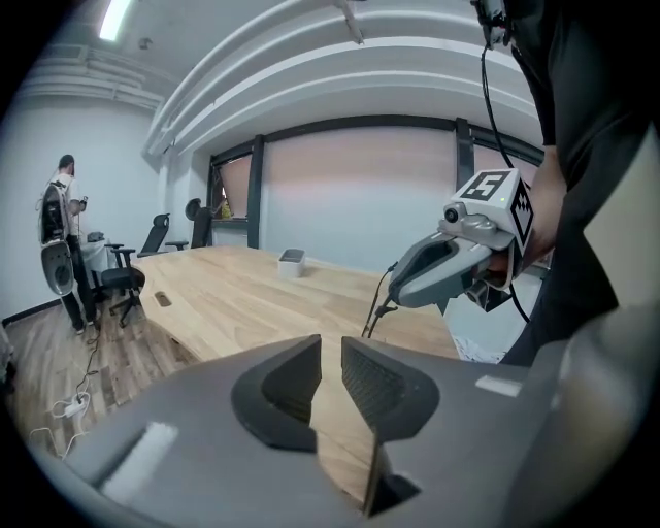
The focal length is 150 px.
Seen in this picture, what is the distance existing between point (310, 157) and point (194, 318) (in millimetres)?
1380

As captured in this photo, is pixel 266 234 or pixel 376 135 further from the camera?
pixel 266 234

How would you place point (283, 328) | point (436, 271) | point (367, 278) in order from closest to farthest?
point (436, 271) → point (283, 328) → point (367, 278)

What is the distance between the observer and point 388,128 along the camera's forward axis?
0.91 meters

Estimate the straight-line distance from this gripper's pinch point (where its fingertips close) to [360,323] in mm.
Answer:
262

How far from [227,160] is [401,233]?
2140mm

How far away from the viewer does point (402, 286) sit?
142 mm

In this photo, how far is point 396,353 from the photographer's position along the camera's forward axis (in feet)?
0.23

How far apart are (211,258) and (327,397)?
88.0cm

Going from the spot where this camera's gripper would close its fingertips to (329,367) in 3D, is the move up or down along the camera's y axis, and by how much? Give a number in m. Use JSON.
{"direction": "down", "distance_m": 0.117}

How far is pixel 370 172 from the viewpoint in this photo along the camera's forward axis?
1037mm

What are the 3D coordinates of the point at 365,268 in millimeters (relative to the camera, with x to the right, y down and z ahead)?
(285, 52, 1198)

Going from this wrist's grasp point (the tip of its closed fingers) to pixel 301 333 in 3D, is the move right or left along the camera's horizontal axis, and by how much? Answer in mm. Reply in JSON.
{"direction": "left", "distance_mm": 63}

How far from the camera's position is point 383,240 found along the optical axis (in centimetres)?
110.4

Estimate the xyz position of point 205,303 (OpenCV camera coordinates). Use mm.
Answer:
(-325, 110, 340)

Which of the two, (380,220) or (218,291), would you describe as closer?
(218,291)

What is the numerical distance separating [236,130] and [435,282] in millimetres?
1885

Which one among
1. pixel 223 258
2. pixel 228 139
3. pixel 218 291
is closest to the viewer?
pixel 218 291

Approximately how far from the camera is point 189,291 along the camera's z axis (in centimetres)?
38.0

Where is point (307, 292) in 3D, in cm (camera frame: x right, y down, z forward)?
(-6.7, 9.6, 48.5)

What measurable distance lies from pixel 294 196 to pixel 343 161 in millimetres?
523

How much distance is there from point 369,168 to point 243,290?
3.704 ft

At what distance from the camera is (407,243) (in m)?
1.04

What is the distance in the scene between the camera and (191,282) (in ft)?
1.44

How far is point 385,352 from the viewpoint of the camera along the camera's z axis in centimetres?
7.4

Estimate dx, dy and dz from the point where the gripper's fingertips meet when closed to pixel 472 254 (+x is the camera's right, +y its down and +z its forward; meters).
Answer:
(0.130, -0.061, 0.008)

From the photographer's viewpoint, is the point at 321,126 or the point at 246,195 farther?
the point at 246,195
